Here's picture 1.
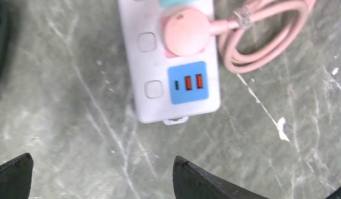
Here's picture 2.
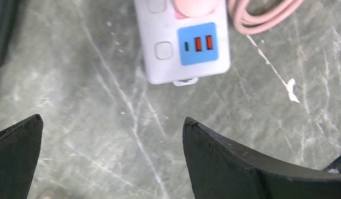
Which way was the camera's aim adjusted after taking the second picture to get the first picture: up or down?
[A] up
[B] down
A
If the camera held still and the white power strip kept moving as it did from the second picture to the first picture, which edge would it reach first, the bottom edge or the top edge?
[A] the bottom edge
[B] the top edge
A
